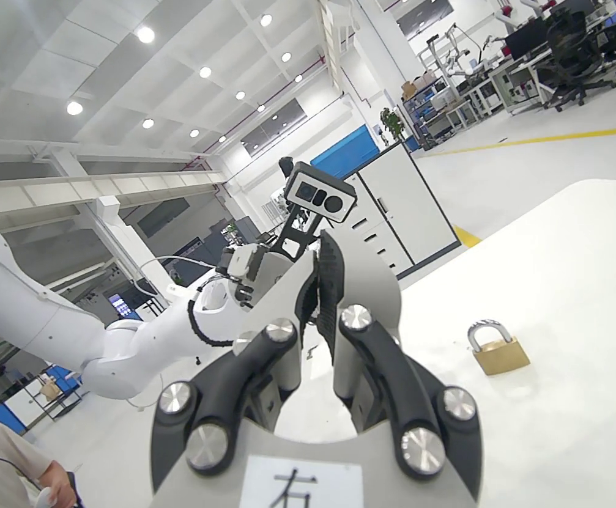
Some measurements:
**Question:** So is the point at [436, 231] further from the camera than 5000 mm, would you say? Yes or no?
**Answer:** No.

**Question:** Compared to the point at [214, 499], how much farther from the lens is the point at [283, 121] in millimetres?
**Answer:** 6600 mm.

**Question:** the point at [405, 25] vs the point at [546, 505], which is further away
**Answer:** The point at [405, 25].

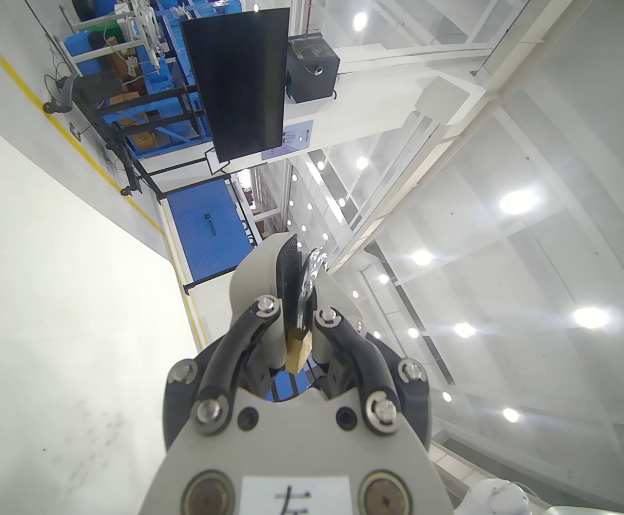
**Question:** So is the point at [176, 303] further from the camera than 300 mm, would you say? Yes or no?
**Answer:** Yes.

**Question:** Compared to the point at [144, 281], how much farther from the lens is the point at [405, 202] in millimetres?
**Answer:** 6810 mm.

**Question:** the point at [135, 222] vs the point at [128, 485], which is further away
**Answer:** The point at [135, 222].

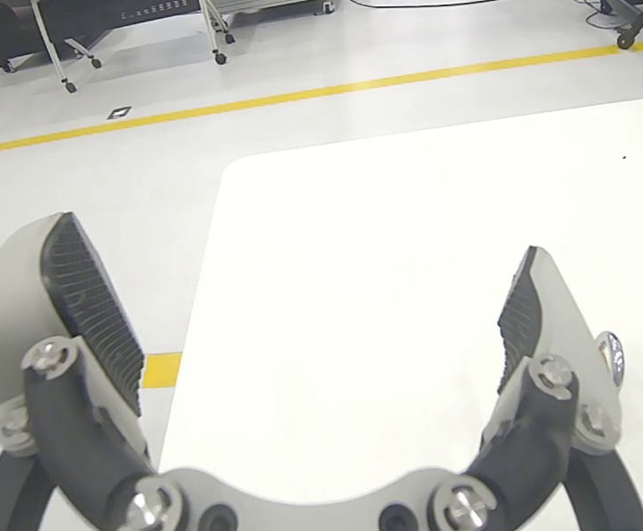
**Question:** So is the point at [337, 40] further from the camera than 1400 mm, would you say? Yes or no?
**Answer:** Yes.

**Question:** Compared to the point at [383, 400], how much farther from the lens is the point at [505, 274] in millimetres?
**Answer:** 44 mm.

**Question:** the point at [437, 333] vs the point at [555, 125], which is further away
**Answer:** The point at [555, 125].

